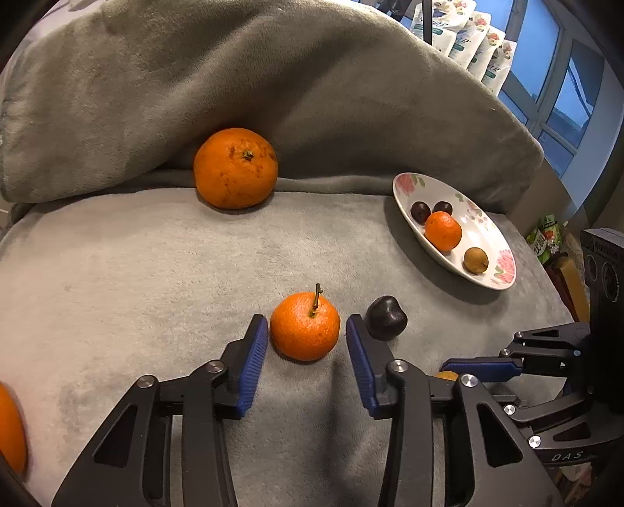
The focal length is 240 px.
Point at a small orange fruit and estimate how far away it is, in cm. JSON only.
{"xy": [304, 323], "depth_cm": 11.2}
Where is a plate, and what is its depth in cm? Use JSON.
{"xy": [410, 187], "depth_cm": 25.7}
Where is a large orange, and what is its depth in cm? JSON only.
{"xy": [234, 166], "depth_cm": 16.1}
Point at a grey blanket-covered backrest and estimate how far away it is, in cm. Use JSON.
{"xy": [302, 96], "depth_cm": 17.5}
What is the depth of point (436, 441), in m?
0.101
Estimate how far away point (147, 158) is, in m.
0.157
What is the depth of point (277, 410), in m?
0.104
